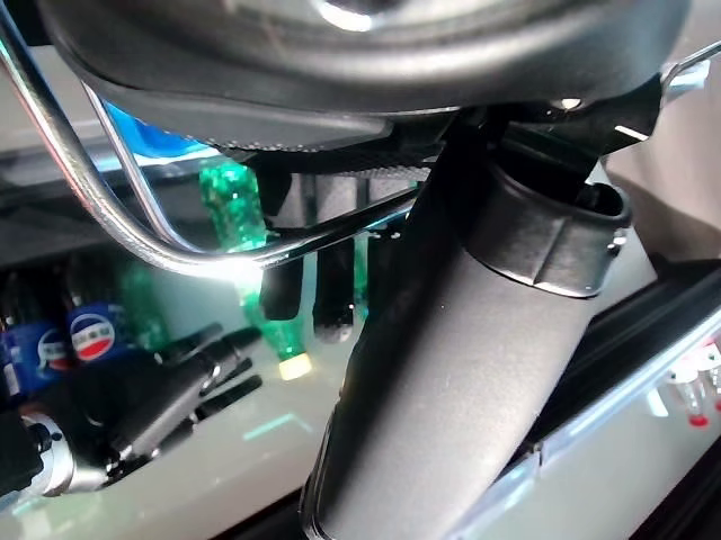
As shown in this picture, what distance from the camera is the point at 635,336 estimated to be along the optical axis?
0.545 metres

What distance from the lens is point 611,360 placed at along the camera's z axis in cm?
50.7

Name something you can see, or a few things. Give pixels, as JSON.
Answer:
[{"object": "wire handle", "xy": [136, 225]}]

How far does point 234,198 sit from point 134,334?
0.772 feet

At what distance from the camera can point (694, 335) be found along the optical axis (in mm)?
515

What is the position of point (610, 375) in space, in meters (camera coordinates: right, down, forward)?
(0.305, 0.137, 0.472)

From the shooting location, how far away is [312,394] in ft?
1.911

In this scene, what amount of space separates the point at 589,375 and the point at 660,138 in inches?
33.54

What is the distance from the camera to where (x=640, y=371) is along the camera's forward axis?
0.468 meters

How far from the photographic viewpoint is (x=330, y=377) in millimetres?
596

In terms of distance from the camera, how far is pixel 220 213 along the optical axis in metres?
0.389

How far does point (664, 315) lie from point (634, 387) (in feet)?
0.623

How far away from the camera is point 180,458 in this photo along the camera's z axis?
20.01 inches

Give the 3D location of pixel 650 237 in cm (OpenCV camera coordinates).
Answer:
(81.6, -9.0, 107.4)
